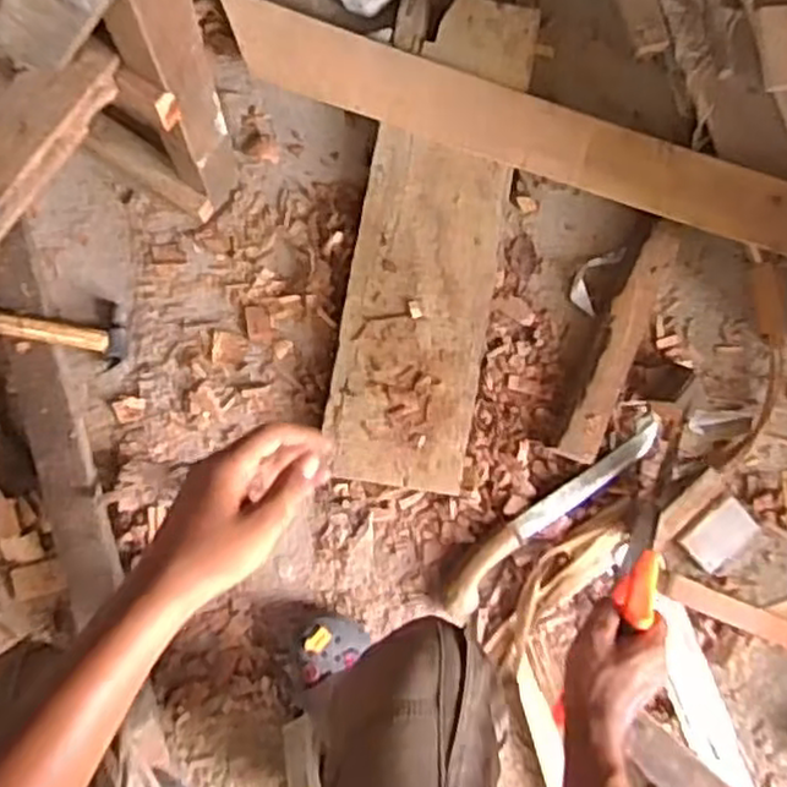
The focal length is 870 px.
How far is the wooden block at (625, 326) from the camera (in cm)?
116.3
